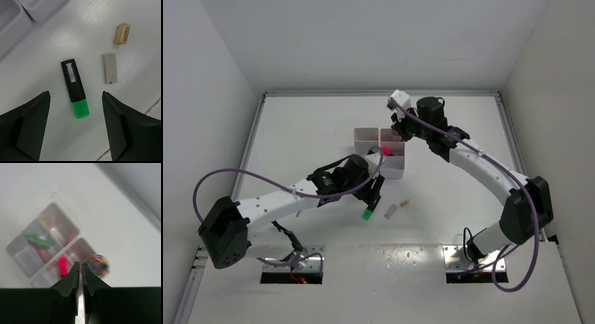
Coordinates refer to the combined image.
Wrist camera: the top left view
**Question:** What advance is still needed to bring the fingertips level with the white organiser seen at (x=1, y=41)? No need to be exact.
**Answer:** about 7 centimetres

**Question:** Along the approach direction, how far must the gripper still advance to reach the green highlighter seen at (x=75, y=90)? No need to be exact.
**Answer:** about 6 centimetres

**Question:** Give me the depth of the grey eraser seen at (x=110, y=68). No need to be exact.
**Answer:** about 25 centimetres

